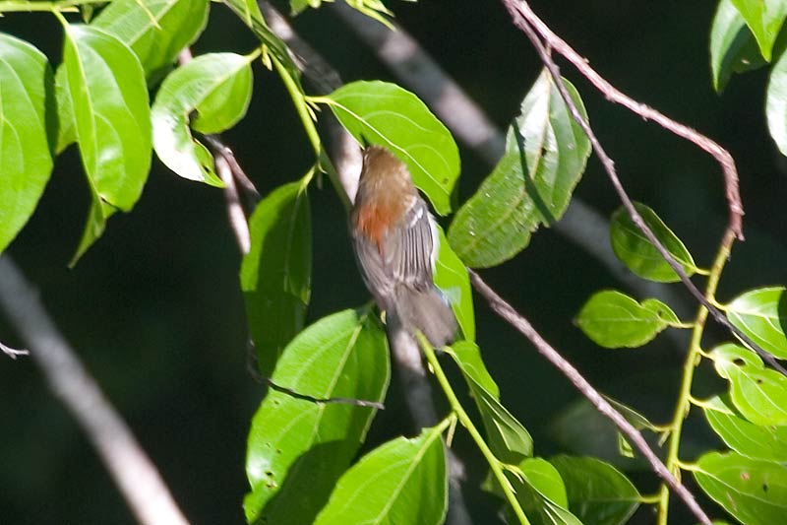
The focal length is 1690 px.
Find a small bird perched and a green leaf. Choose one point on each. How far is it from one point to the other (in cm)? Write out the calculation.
Small bird perched: at (399, 248), depth ≈ 103.6 cm
Green leaf: at (523, 179), depth ≈ 90.8 cm
Difference in the image plane ≈ 7.5 cm
Depth difference = 103.6 − 90.8 = 12.8 cm
Total distance = √(difference in the image plane² + depth difference²) = √(7.5² + 12.8²) = 14.8 cm
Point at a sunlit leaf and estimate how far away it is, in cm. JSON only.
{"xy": [311, 425], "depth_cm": 83.8}
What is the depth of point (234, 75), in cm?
86.7
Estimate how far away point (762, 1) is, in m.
0.834
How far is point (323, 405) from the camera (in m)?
0.844
